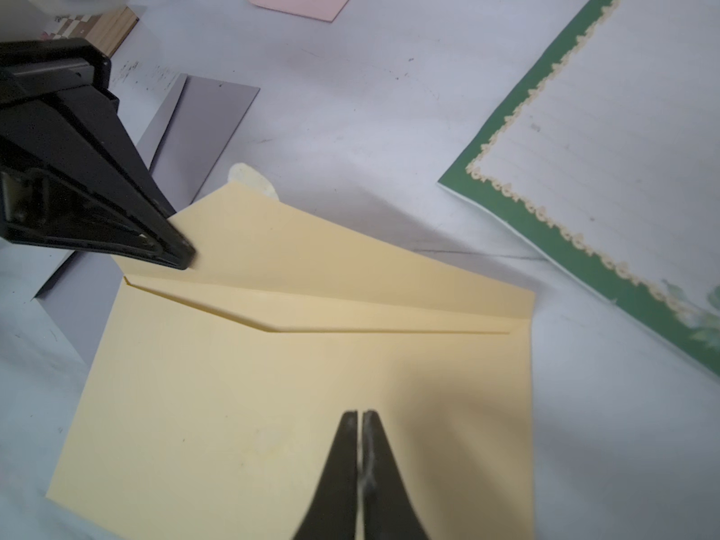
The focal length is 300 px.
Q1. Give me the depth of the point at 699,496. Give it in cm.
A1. 8.8

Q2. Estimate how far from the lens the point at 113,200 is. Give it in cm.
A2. 12.0

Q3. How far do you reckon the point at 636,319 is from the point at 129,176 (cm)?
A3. 20.2

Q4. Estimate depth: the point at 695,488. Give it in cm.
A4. 8.9

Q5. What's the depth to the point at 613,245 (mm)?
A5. 113

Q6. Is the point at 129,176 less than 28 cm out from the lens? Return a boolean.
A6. true

